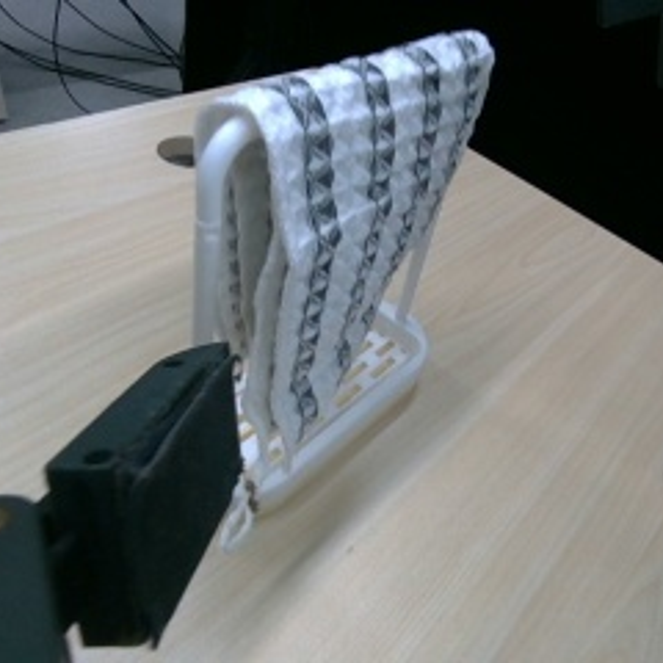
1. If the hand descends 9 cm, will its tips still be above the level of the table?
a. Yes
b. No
a
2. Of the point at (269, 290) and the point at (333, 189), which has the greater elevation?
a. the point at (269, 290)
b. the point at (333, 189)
b
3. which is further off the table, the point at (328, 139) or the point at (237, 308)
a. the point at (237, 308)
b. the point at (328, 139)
b
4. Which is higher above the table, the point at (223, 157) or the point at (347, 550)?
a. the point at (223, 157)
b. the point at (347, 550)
a
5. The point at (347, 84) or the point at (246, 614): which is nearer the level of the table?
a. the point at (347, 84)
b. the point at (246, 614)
b
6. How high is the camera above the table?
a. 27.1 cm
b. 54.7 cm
a
